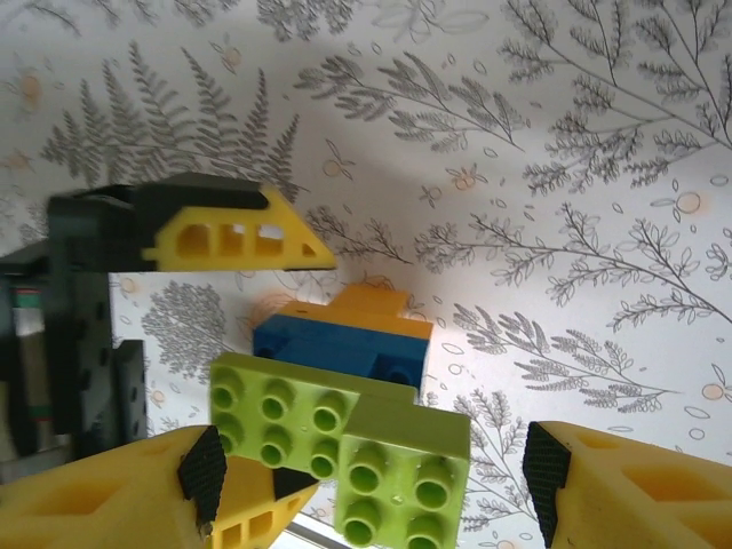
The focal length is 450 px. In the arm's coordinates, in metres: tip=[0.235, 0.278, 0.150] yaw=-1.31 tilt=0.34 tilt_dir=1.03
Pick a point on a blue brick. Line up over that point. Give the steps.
Blue brick: at (337, 349)
Spot straight below the gripper: (435, 293)
Offset right in the picture ≈ -0.026 m
Offset up in the picture ≈ -0.002 m
Picture right, in the arm's axes = (cos(yaw), sin(yaw)) = (cos(-1.31), sin(-1.31)) = (0.258, -0.966)
Picture up, in the arm's axes = (-sin(yaw), cos(yaw)) = (0.966, 0.258)
Move = offset right × picture right + offset up × picture up = -0.026 × (0.258, -0.966) + (-0.002) × (0.966, 0.258) = (-0.009, 0.025) m
New position = tip + move = (0.235, 0.278) + (-0.009, 0.025) = (0.226, 0.303) m
Distance to move = √((-0.009)² + 0.025²) = 0.027 m
Lined up before the move (within 0.02 m)? 0.027 ≥ 0.02, so no
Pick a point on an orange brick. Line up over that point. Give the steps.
Orange brick: at (368, 307)
Spot straight below the gripper: (435, 293)
Offset right in the picture ≈ -0.027 m
Offset up in the picture ≈ 0.000 m
Picture right, in the arm's axes = (cos(yaw), sin(yaw)) = (cos(-1.31), sin(-1.31)) = (0.258, -0.966)
Picture up, in the arm's axes = (-sin(yaw), cos(yaw)) = (0.966, 0.258)
Move = offset right × picture right + offset up × picture up = -0.027 × (0.258, -0.966) + 0.000 × (0.966, 0.258) = (-0.007, 0.026) m
New position = tip + move = (0.235, 0.278) + (-0.007, 0.026) = (0.228, 0.304) m
Distance to move = √((-0.007)² + 0.026²) = 0.027 m
Lined up before the move (within 0.02 m)? 0.027 ≥ 0.02, so no
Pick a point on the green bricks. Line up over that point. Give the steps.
Green bricks: at (344, 439)
Spot straight below the gripper: (435, 293)
Offset right in the picture ≈ -0.010 m
Offset up in the picture ≈ -0.008 m
Picture right, in the arm's axes = (cos(yaw), sin(yaw)) = (cos(-1.31), sin(-1.31)) = (0.258, -0.966)
Picture up, in the arm's axes = (-sin(yaw), cos(yaw)) = (0.966, 0.258)
Move = offset right × picture right + offset up × picture up = -0.010 × (0.258, -0.966) + (-0.008) × (0.966, 0.258) = (-0.010, 0.008) m
New position = tip + move = (0.235, 0.278) + (-0.010, 0.008) = (0.225, 0.286) m
Distance to move = √((-0.010)² + 0.008²) = 0.013 m
Lined up before the move (within 0.02 m)? 0.013 < 0.02, so yes
